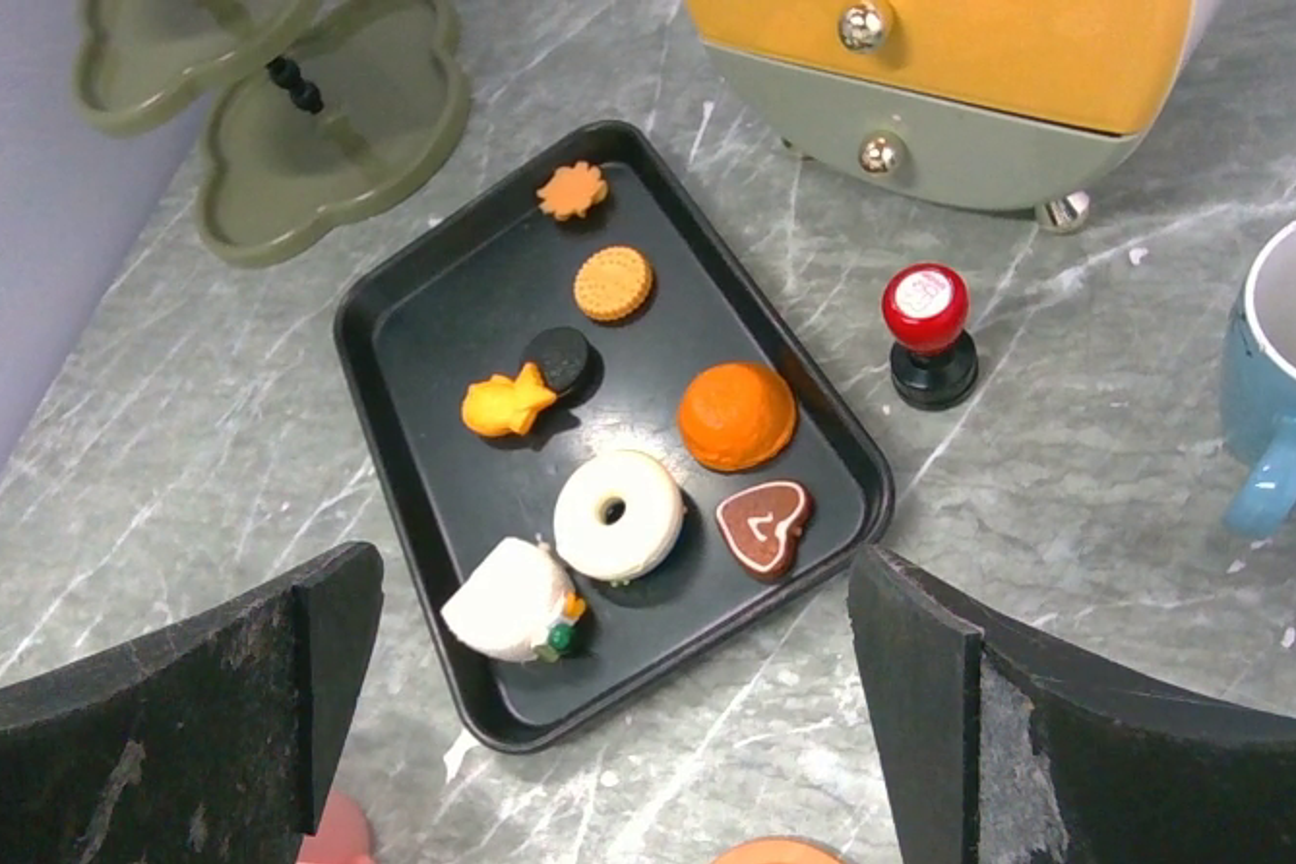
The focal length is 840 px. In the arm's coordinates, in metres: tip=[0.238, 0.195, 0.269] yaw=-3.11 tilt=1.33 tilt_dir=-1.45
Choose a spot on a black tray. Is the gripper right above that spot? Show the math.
Black tray: at (438, 320)
Where the gripper would land: (841, 744)
Offset right in the picture ≈ -0.234 m
Offset up in the picture ≈ 0.279 m
Picture right, in the arm's axes = (cos(yaw), sin(yaw)) = (cos(-3.11), sin(-3.11)) = (-1.000, -0.032)
Picture up, in the arm's axes = (-sin(yaw), cos(yaw)) = (0.032, -1.000)
Move = offset right × picture right + offset up × picture up = -0.234 × (-1.000, -0.032) + 0.279 × (0.032, -1.000) = (0.243, -0.272) m
Target = tip + move = (0.238, 0.195) + (0.243, -0.272) = (0.481, -0.077) m
Length of the move = √(0.243² + (-0.272)²) = 0.365 m
Lined up (within 0.02 m)? 0.365 ≥ 0.02, so no
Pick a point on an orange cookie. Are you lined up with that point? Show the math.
Orange cookie: at (615, 276)
Where the gripper would land: (841, 744)
Offset right in the picture ≈ -0.104 m
Offset up in the picture ≈ 0.270 m
Picture right, in the arm's axes = (cos(yaw), sin(yaw)) = (cos(-3.11), sin(-3.11)) = (-1.000, -0.032)
Picture up, in the arm's axes = (-sin(yaw), cos(yaw)) = (0.032, -1.000)
Move = offset right × picture right + offset up × picture up = -0.104 × (-1.000, -0.032) + 0.270 × (0.032, -1.000) = (0.113, -0.267) m
Target = tip + move = (0.238, 0.195) + (0.113, -0.267) = (0.351, -0.072) m
Length of the move = √(0.113² + (-0.267)²) = 0.290 m
Lined up (within 0.02 m)? 0.290 ≥ 0.02, so no
